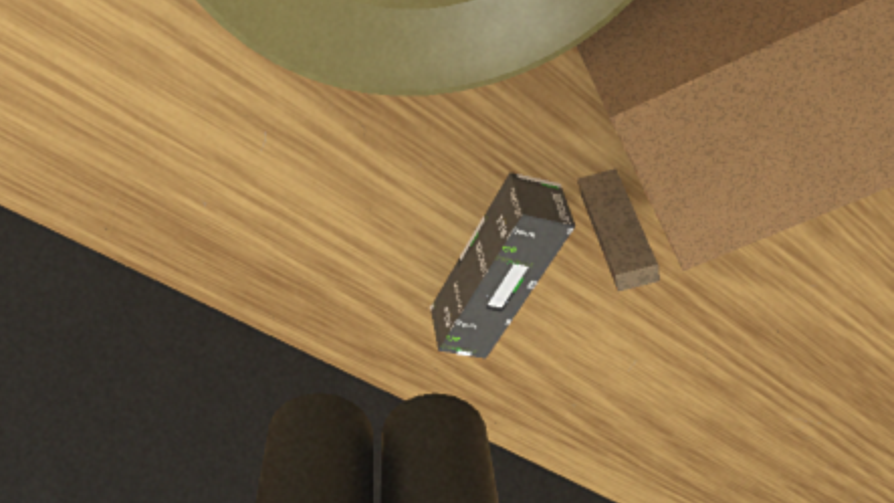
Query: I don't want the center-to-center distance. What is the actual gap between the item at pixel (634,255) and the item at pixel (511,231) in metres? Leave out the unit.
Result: 0.008
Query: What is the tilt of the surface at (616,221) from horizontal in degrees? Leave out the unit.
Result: 90
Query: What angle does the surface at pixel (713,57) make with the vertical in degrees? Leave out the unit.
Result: 1
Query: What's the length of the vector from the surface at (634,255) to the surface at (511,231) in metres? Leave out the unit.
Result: 0.050
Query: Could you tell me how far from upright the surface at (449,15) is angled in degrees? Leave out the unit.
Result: 64
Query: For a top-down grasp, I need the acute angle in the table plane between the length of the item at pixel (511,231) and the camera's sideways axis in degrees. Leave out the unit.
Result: 67
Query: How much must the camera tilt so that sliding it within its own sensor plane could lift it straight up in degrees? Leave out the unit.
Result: 43
